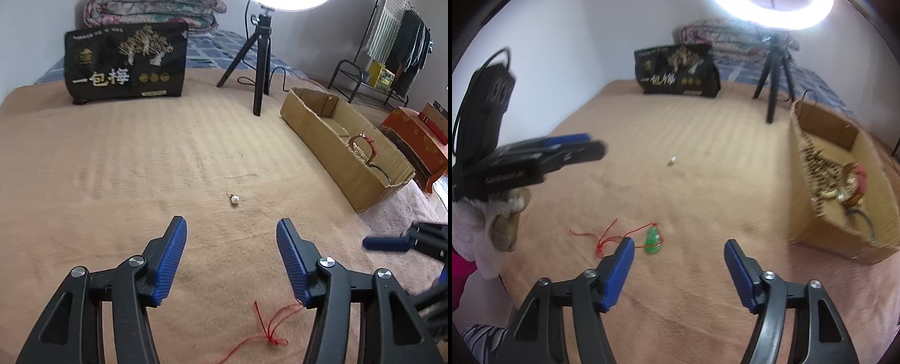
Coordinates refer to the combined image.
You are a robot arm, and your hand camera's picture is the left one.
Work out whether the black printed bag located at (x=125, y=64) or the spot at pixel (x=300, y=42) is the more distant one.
the spot at pixel (x=300, y=42)

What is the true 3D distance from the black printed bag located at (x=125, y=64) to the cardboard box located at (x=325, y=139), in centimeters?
36.0 centimeters

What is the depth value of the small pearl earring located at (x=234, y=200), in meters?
0.227 meters

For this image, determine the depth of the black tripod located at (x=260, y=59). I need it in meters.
0.337 meters

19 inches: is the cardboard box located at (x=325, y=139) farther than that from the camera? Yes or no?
no

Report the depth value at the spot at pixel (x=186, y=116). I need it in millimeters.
329 millimeters

